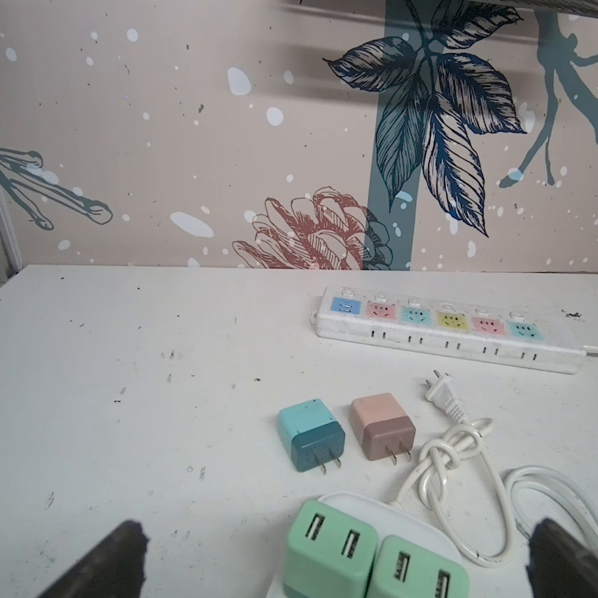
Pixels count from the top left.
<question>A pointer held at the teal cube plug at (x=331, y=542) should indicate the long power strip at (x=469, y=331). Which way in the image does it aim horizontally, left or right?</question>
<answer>Right</answer>
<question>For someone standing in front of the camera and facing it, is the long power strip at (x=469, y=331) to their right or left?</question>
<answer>Left</answer>
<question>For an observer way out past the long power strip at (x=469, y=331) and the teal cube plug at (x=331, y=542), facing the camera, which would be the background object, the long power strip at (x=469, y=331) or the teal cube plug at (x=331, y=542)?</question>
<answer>The teal cube plug</answer>
